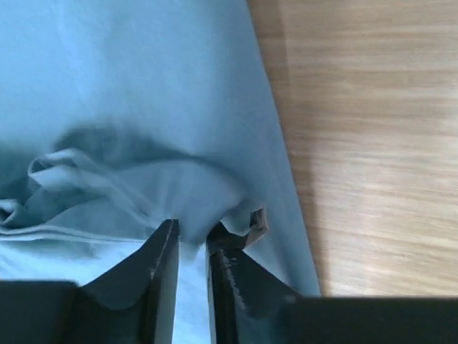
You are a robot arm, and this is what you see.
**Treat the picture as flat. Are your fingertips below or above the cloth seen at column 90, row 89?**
The fingertips appear below the cloth seen at column 90, row 89 in the picture.

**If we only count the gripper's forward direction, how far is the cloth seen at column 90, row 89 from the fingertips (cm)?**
Something like 5.6 centimeters.

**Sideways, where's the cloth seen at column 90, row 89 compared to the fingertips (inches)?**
Just about 1.8 inches left.

